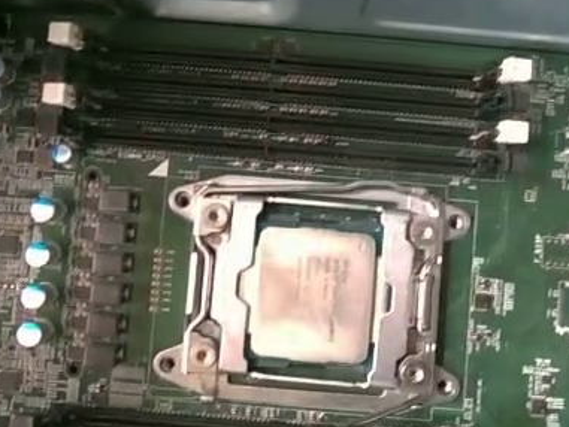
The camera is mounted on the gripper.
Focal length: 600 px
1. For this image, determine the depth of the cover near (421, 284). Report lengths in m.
Maybe 0.194 m.
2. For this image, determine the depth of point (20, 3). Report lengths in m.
Maybe 0.209 m.
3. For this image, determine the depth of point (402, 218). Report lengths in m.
Maybe 0.196 m.
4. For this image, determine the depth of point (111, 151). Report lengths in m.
Maybe 0.206 m.
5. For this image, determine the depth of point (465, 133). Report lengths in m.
Maybe 0.200 m.
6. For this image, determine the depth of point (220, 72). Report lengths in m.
Maybe 0.207 m.
